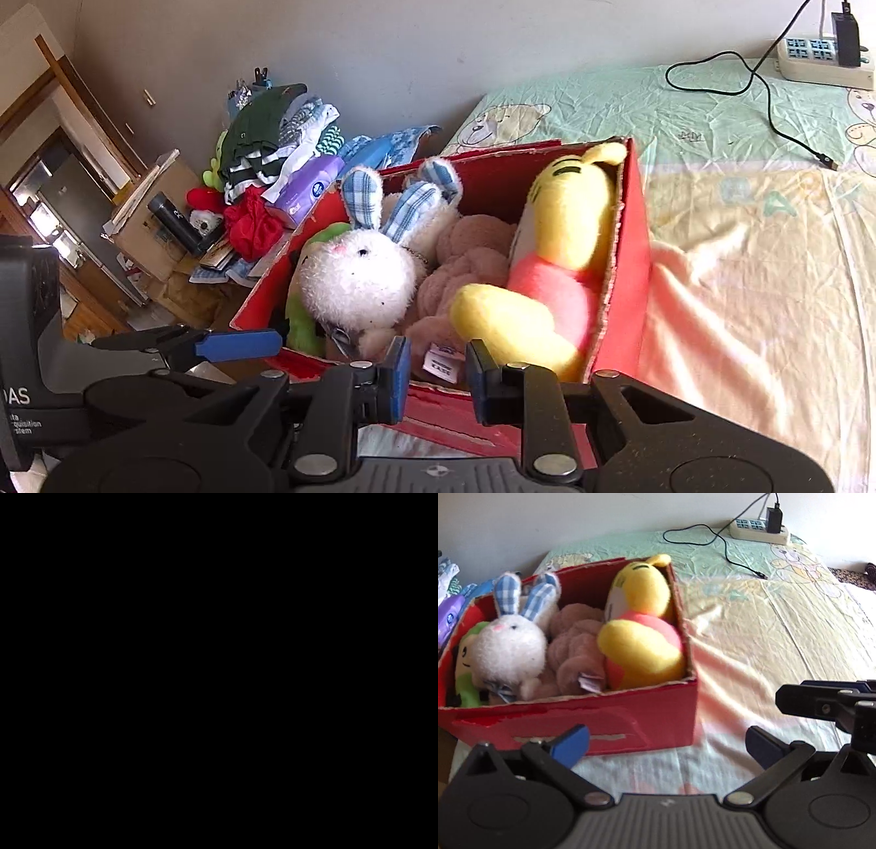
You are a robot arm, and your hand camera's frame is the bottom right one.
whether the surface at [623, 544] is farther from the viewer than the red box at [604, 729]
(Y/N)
Y

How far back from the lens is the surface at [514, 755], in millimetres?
86 millimetres

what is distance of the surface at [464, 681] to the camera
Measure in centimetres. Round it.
21 centimetres

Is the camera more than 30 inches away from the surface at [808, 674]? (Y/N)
N

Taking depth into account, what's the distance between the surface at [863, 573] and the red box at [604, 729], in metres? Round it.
1.11 metres

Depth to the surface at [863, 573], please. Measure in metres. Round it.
0.67 metres

